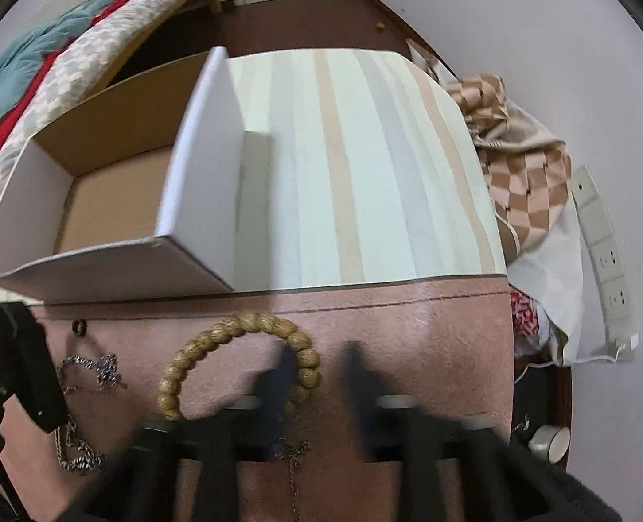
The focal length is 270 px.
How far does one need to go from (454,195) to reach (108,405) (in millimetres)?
250

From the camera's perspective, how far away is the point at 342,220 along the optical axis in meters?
0.147

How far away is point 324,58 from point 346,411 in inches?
10.79

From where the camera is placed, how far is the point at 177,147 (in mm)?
78

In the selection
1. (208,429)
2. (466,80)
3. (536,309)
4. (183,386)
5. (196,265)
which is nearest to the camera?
(208,429)

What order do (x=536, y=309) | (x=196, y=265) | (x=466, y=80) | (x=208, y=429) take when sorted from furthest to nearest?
(x=466, y=80) > (x=536, y=309) > (x=196, y=265) > (x=208, y=429)

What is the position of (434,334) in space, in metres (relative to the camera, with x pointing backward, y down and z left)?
(-0.127, 0.036, -0.058)

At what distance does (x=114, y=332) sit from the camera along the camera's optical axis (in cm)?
12.4

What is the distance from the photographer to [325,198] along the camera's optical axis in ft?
0.497

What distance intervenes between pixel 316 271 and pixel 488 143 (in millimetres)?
536

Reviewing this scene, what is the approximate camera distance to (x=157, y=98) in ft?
0.416

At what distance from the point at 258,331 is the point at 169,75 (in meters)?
0.156

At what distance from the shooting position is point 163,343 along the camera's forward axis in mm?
124

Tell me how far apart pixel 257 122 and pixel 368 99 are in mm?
84

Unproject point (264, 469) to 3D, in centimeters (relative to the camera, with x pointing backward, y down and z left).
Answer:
(-10.3, 10.2, 2.8)

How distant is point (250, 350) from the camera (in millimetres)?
124

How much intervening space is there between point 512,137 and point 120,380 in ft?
2.360

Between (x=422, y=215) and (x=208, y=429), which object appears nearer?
(x=208, y=429)

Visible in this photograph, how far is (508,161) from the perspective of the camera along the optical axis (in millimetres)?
460

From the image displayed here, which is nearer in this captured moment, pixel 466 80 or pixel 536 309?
pixel 536 309

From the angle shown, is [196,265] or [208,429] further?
[196,265]

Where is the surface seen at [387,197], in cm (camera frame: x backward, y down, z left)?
(-15.2, -3.7, -3.8)

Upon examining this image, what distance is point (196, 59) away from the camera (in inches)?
4.31
